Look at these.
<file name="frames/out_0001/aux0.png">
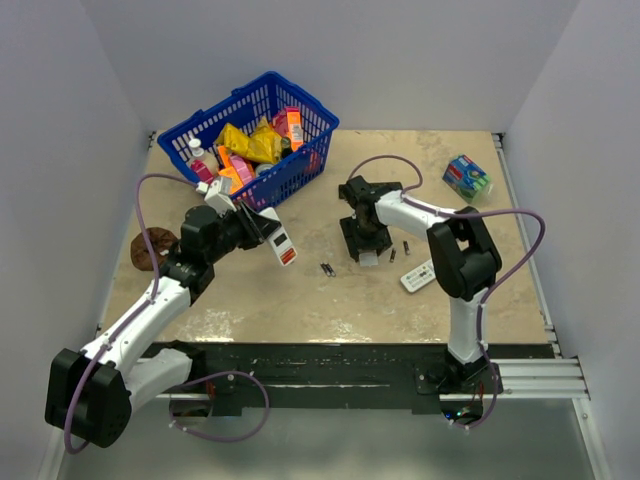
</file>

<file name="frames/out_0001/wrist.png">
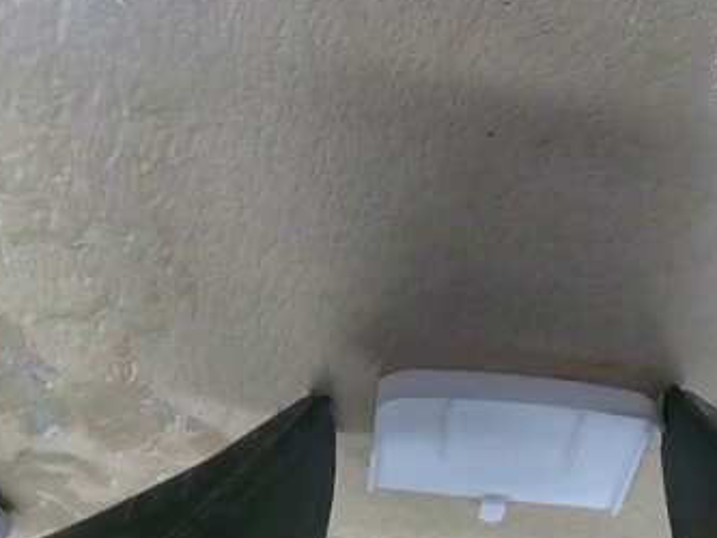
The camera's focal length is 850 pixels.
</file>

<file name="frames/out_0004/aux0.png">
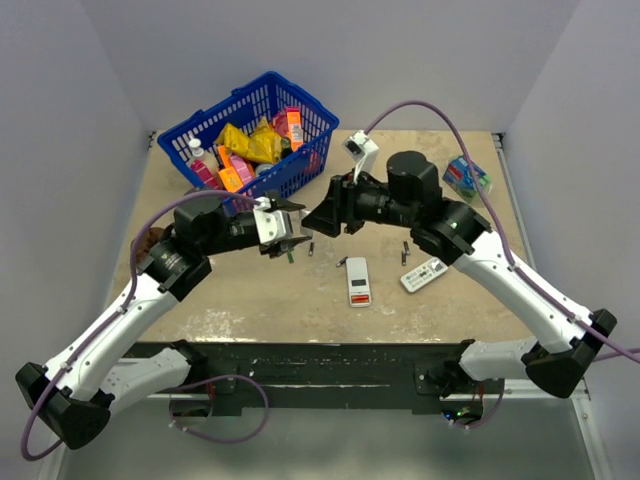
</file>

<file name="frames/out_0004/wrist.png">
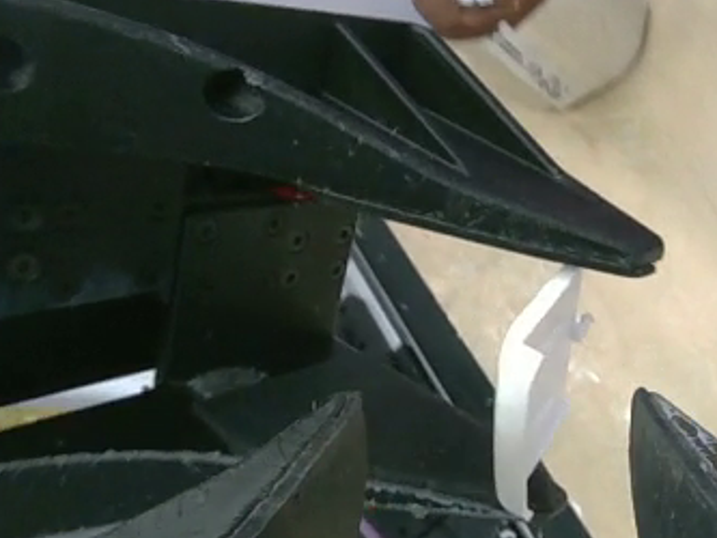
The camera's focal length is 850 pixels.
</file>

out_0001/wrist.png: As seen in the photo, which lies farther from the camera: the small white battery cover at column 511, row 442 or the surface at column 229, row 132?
The small white battery cover at column 511, row 442.
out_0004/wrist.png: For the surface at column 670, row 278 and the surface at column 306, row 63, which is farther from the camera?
The surface at column 670, row 278.
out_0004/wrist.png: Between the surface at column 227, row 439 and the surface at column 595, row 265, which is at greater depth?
The surface at column 227, row 439.
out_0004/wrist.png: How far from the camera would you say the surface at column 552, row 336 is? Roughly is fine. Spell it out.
Sixteen centimetres.
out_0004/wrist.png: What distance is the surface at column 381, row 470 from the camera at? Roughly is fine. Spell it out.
Seventeen centimetres.
